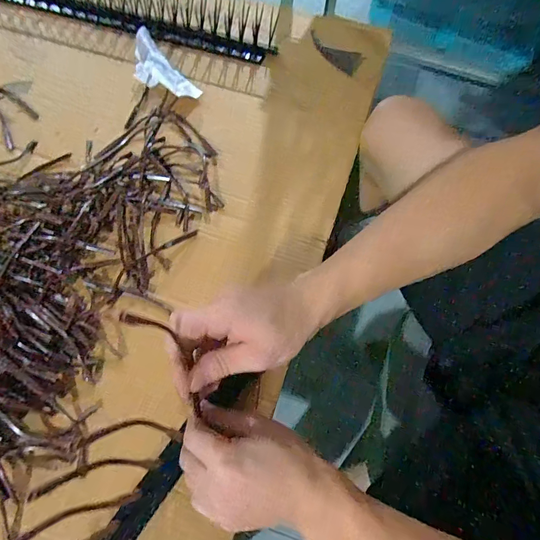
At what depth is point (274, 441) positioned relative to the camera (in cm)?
29.6

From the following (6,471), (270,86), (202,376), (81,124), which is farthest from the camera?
(270,86)

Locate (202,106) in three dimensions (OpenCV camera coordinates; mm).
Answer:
(-103, -249, 563)

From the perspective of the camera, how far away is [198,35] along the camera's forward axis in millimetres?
624

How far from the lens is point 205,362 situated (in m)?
0.29

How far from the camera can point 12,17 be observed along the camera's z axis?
2.115 ft

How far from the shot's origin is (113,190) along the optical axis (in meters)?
0.47

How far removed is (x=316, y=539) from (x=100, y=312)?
0.986 feet

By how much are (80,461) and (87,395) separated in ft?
0.20

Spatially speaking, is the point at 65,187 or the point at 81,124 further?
the point at 81,124

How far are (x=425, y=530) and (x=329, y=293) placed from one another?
0.20 metres

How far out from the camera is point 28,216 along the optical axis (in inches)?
17.25

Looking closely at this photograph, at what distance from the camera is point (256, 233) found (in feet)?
1.56

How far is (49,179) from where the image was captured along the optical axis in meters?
0.47

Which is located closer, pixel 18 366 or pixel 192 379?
pixel 192 379

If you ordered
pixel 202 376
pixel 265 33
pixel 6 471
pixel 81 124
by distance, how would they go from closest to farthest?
pixel 202 376 → pixel 6 471 → pixel 81 124 → pixel 265 33

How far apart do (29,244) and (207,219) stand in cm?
20.4

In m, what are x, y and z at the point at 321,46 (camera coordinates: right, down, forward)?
(0.090, -0.391, 0.647)

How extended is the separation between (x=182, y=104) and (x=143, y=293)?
303 mm

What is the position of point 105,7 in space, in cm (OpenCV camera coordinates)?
(-28.3, -45.1, 63.5)

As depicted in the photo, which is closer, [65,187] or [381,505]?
[381,505]

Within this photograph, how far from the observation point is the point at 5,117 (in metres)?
0.53

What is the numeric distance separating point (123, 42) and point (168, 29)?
7.8 centimetres
